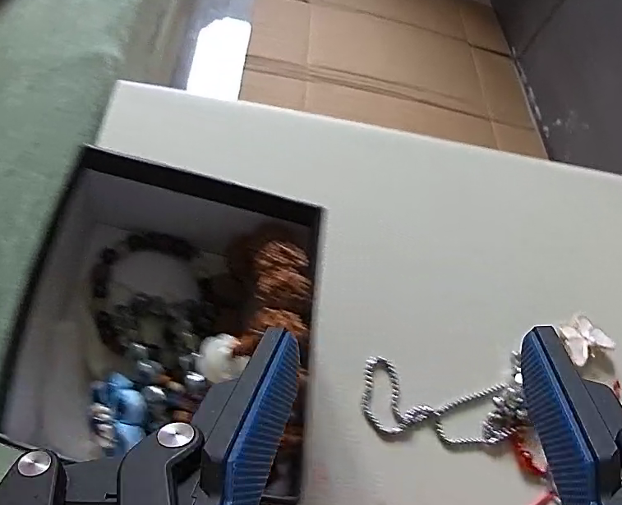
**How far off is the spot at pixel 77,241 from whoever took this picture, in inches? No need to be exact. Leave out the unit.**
8

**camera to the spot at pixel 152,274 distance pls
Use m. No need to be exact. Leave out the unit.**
0.22

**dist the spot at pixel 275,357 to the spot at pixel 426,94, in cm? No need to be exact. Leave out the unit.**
100

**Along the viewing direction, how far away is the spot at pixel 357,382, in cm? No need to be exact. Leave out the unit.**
23

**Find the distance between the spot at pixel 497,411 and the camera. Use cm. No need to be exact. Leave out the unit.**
24

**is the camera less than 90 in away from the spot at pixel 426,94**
Yep

